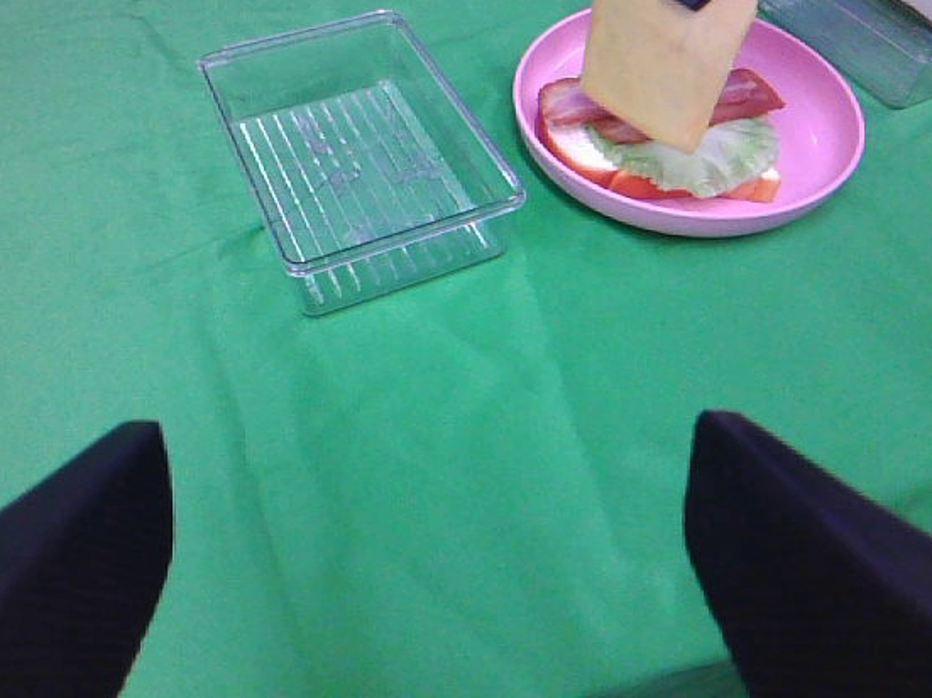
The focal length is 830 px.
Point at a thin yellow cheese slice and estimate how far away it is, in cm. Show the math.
Location: (660, 56)
Edge pixels: (591, 25), (725, 76)
Apparent span = √((725 − 591)² + (76 − 25)²) = 143 px
Real span ≈ 8.0 cm
Distance from the camera = focal length × real span / apparent span = 830 × 8.0 / 143 = 46.4 cm
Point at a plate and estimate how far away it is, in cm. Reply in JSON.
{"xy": [819, 124], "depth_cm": 53.0}
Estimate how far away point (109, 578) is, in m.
0.099
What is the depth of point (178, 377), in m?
0.419
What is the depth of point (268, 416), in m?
0.405
